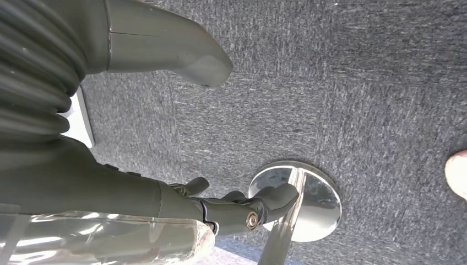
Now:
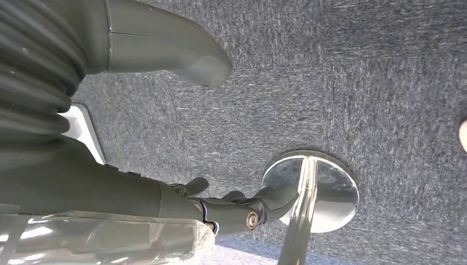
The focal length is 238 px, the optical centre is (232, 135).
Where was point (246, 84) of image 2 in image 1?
[247, 88]
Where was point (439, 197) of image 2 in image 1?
[416, 224]
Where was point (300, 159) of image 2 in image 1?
[290, 170]
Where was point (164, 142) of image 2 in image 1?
[157, 133]
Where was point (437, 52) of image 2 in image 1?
[437, 86]
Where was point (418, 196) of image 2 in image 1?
[397, 220]
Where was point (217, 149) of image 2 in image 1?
[209, 147]
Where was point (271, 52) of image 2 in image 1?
[276, 60]
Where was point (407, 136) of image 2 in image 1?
[396, 162]
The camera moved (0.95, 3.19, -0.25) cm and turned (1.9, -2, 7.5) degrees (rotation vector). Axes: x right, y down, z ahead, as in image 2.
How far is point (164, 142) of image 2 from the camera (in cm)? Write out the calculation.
In image 1: (157, 133)
Lens distortion: small
Without the rotation = (157, 133) rotated by (-1.9, 2, -7.5) degrees = (167, 150)
Parallax in y = 150 − 142 = 8 px, too small to triangulate
Estimated depth ≈ 95.9 cm
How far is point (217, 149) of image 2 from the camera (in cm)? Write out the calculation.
In image 1: (209, 147)
Lens distortion: small
Without the rotation = (209, 147) rotated by (-1.9, 2, -7.5) degrees = (220, 157)
Parallax in y = 157 − 149 = 8 px, too small to triangulate
Estimated depth ≈ 87.5 cm
